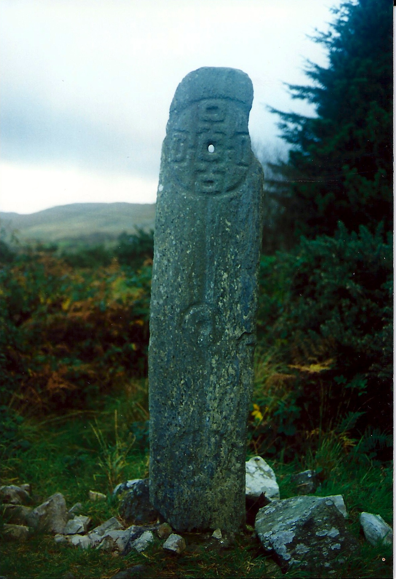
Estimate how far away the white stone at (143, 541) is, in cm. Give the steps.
Opposite edges: (133, 549), (152, 532)
Real span ≈ 13.9 cm
Span in pixels = √((152 − 133)² + (549 − 532)²) = 25 px
Focal length ≈ 530 px
Depth = focal length × real span / span in pixels = 530 × 13.9 / 25 = 294.7 cm
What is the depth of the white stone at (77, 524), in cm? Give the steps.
Opposite edges: (65, 526), (89, 523)
Real span ≈ 15.5 cm
Span in pixels = √((89 − 65)² + (526 − 523)²) = 24 px
Depth = focal length × real span / span in pixels = 530 × 15.5 / 24 = 342.3 cm
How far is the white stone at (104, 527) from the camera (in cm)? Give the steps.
Opposite edges: (90, 532), (120, 522)
Real span ≈ 19.3 cm
Span in pixels = √((120 − 90)² + (532 − 522)²) = 32 px
Depth = focal length × real span / span in pixels = 530 × 19.3 / 32 = 319.7 cm
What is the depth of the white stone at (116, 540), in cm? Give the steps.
Opposite edges: (103, 539), (130, 539)
Real span ≈ 14.9 cm
Span in pixels = 130 − 103 = 27 px
Depth = focal length × real span / span in pixels = 530 × 14.9 / 27 = 292.5 cm
